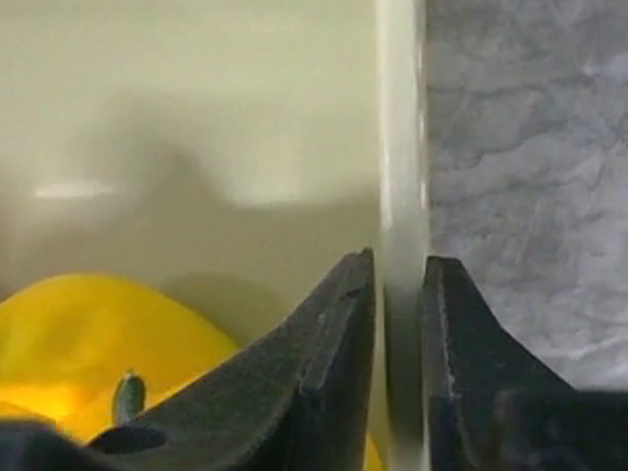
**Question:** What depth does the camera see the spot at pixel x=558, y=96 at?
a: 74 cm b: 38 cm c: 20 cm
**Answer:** c

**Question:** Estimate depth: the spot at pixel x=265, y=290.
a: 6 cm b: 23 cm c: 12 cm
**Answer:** b

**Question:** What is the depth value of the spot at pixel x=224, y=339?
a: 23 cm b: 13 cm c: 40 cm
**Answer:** a

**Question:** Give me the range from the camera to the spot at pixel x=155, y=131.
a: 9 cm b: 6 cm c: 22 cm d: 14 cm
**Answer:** c

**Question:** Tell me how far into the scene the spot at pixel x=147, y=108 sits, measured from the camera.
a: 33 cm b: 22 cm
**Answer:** b

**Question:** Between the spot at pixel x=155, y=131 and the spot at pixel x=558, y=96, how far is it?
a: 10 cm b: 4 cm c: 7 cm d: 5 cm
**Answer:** a

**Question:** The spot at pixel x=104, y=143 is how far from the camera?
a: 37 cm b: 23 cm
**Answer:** b

